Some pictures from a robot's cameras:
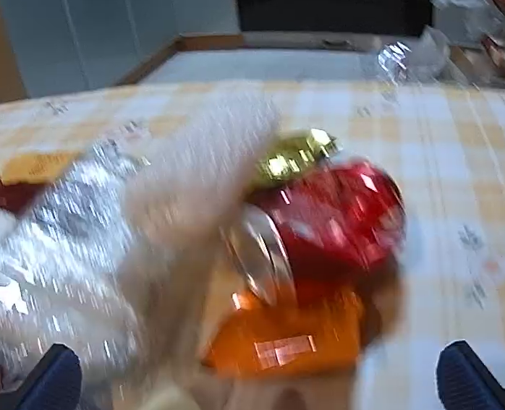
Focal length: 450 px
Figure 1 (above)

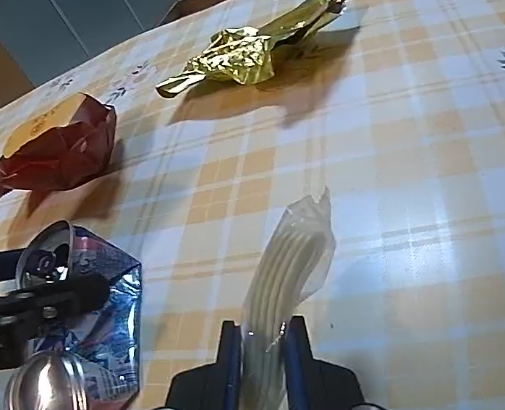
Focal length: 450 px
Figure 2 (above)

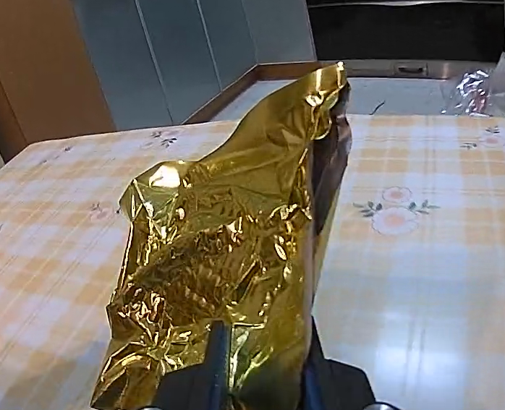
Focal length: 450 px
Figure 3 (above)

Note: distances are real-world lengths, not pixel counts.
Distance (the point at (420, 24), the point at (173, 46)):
41.7 in
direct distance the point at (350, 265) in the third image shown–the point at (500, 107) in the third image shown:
43.2 in
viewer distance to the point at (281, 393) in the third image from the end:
8.3 in
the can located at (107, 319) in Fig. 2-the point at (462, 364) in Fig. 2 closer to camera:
the point at (462, 364) in Fig. 2
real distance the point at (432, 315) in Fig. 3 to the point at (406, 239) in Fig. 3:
3.2 in
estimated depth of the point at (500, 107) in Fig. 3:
45.0 in
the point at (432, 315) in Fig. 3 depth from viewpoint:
10.6 in
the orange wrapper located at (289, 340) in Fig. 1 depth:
8.1 in
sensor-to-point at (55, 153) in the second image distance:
11.7 in
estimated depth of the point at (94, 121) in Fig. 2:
11.6 in
